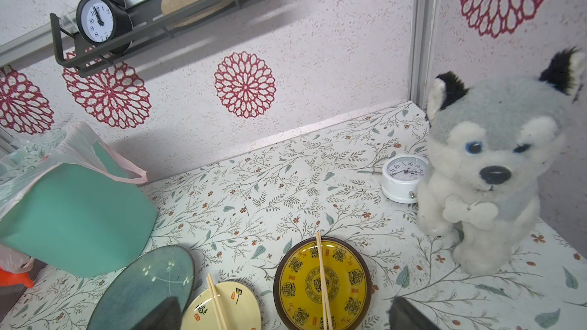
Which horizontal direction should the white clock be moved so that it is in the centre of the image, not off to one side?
left
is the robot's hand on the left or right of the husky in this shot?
left
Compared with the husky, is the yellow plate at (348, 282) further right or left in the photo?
left
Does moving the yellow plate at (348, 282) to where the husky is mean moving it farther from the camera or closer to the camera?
closer
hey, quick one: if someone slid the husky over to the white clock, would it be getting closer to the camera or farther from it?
farther
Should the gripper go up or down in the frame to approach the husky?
up
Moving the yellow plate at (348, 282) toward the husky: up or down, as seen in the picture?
up
